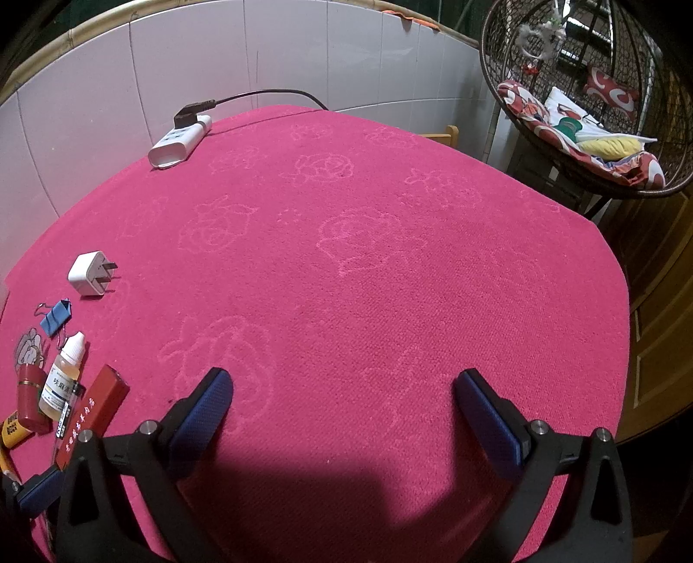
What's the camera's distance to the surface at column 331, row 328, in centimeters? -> 12.9
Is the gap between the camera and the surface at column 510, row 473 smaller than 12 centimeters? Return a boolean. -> True
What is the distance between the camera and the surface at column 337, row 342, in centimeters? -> 12.5
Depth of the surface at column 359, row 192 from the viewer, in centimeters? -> 19.8
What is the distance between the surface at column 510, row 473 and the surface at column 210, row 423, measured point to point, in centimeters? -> 10.8
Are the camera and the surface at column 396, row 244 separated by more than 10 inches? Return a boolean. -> False
